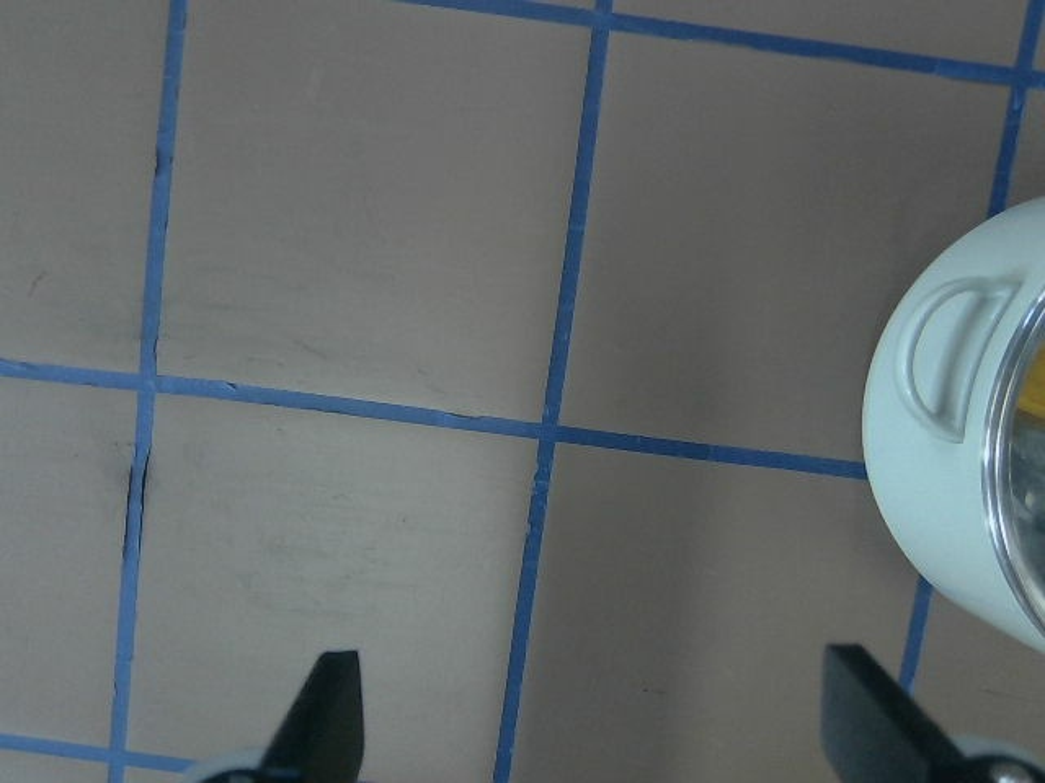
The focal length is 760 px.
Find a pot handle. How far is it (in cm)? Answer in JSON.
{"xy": [991, 292], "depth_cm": 33.8}
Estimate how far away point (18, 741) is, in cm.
47.2
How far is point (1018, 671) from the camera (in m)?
0.466
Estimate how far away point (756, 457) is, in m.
0.454
